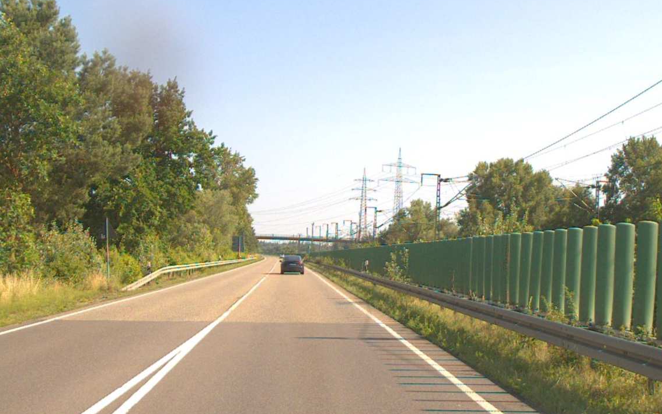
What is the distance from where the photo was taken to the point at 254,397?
33.1 feet

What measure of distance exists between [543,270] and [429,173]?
6428cm

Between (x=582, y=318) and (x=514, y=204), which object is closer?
(x=582, y=318)

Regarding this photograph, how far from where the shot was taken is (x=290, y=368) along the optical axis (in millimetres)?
12619

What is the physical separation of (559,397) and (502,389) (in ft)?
3.96

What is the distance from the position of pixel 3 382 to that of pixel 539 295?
8.19m

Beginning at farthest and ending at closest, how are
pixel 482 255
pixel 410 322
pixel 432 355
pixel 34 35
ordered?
pixel 34 35
pixel 410 322
pixel 482 255
pixel 432 355

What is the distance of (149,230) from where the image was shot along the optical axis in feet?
186

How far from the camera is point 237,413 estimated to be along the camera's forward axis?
9.09 m

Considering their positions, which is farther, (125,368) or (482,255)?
(482,255)

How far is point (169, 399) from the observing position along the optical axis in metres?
9.83

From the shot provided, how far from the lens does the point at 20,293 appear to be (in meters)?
27.2

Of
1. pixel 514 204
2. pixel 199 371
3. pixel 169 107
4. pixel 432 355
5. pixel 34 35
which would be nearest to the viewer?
pixel 199 371

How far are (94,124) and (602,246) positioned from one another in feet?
85.1

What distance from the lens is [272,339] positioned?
16.8m

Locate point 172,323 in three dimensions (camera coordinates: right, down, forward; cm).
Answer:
(-343, 241, 2027)

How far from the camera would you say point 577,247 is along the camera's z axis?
1303 cm

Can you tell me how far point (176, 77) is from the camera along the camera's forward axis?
6071 centimetres

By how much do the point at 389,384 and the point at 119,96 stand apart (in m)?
28.0

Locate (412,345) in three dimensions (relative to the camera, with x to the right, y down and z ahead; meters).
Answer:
(1.38, 2.24, 15.92)

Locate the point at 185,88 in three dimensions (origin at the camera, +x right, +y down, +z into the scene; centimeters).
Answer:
(-944, -730, 6135)

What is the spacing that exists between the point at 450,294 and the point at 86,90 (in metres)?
18.0

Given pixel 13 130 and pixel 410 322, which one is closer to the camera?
pixel 410 322
